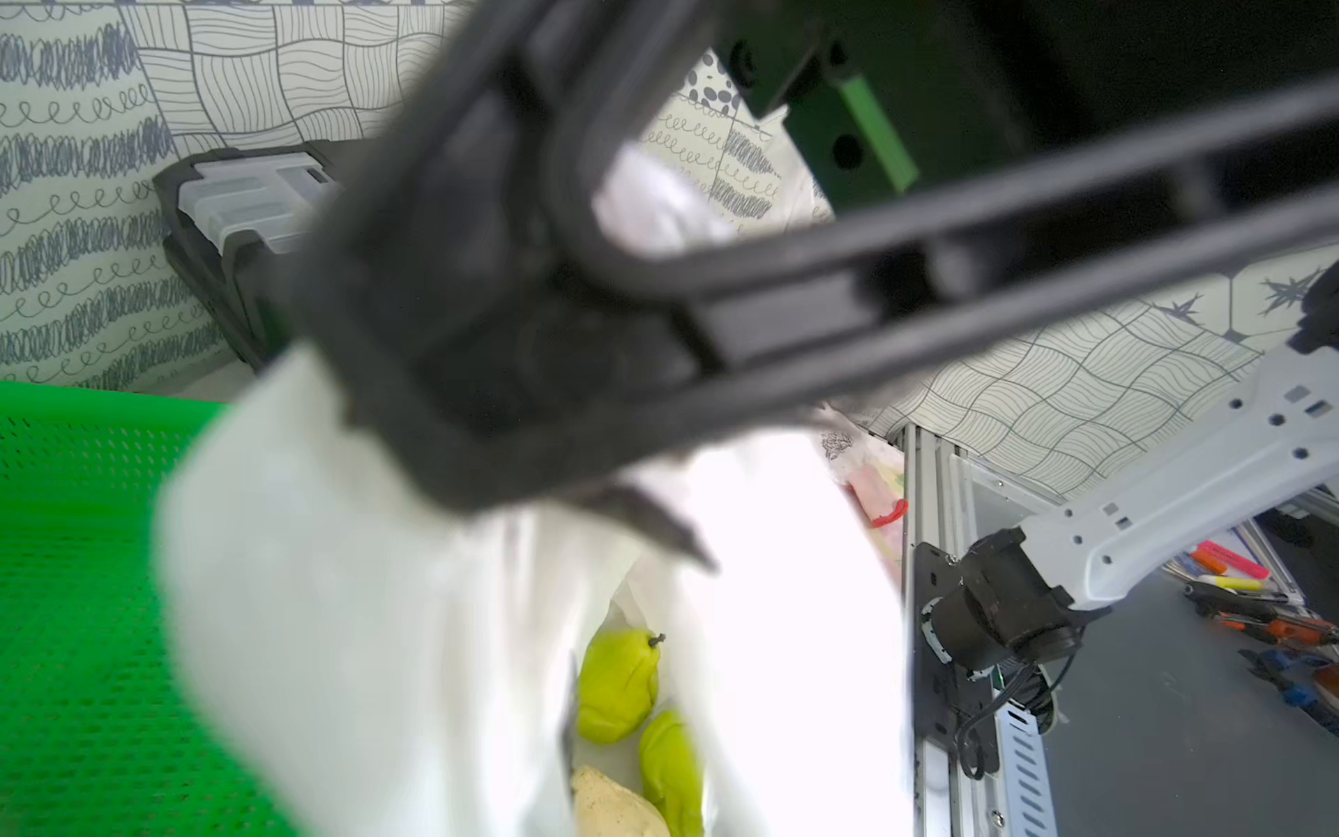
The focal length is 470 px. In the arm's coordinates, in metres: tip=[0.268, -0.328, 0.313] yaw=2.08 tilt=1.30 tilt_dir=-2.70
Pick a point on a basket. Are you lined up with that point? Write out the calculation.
Basket: at (109, 757)
Going straight down, the gripper lands: below the picture
Gap right in the picture ≈ -0.258 m
Gap up in the picture ≈ 0.034 m
Picture right, in the arm's axes = (cos(yaw), sin(yaw)) = (cos(2.08), sin(2.08)) = (-0.487, 0.873)
Picture up, in the arm's axes = (-sin(yaw), cos(yaw)) = (-0.873, -0.487)
Move = gap right × picture right + gap up × picture up = -0.258 × (-0.487, 0.873) + 0.034 × (-0.873, -0.487) = (0.096, -0.242) m
New position = tip + move = (0.268, -0.328) + (0.096, -0.242) = (0.364, -0.570) m
Length of the move = √(0.096² + (-0.242)²) = 0.260 m
Lined up (within 0.02 m)? 0.260 ≥ 0.02, so no
